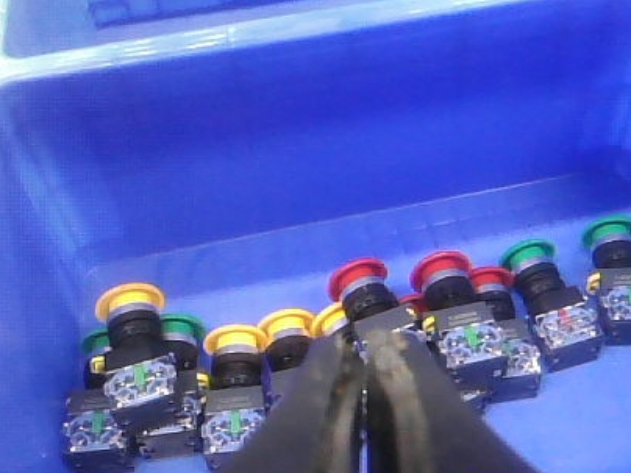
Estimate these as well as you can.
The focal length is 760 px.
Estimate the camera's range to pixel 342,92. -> 0.465 metres
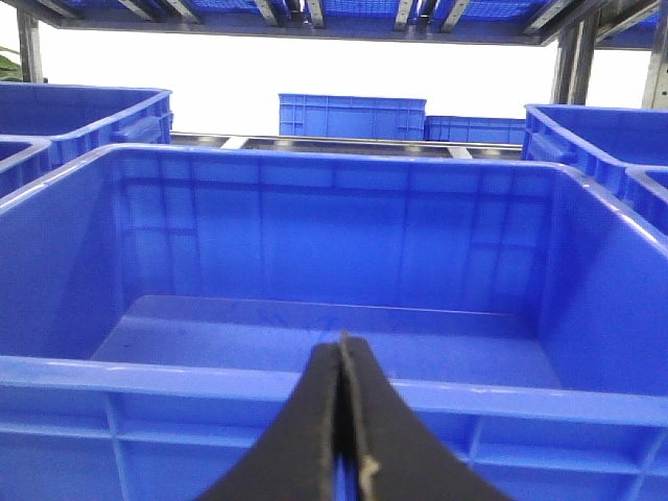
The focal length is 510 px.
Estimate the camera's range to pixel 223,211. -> 0.496 metres
